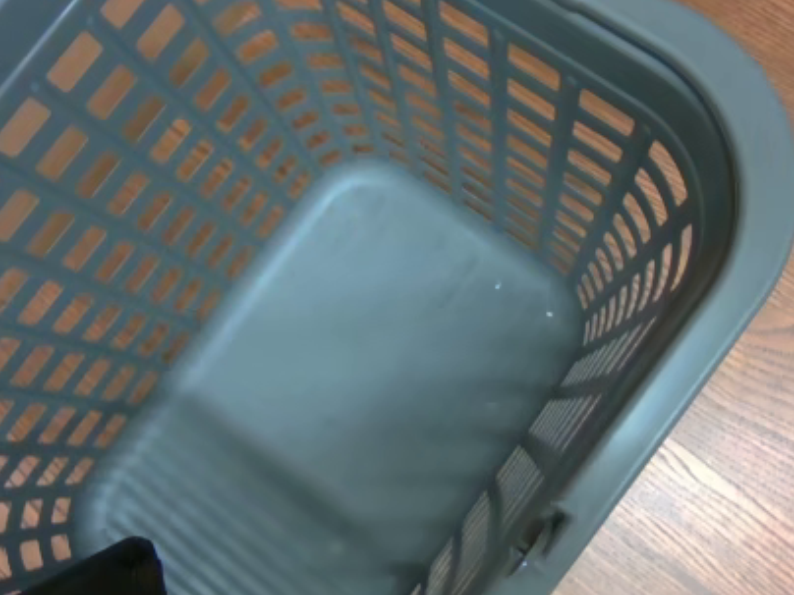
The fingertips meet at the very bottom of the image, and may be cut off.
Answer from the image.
> How far apart sideways are the gripper tips and the grey basket seen at 441,193, and in what direction?
Options: left by 33 mm | right by 33 mm
left by 33 mm
> How far off is the grey basket seen at 441,193 from whoever took this picture?
Options: 684 mm | 1473 mm | 466 mm | 1004 mm
466 mm
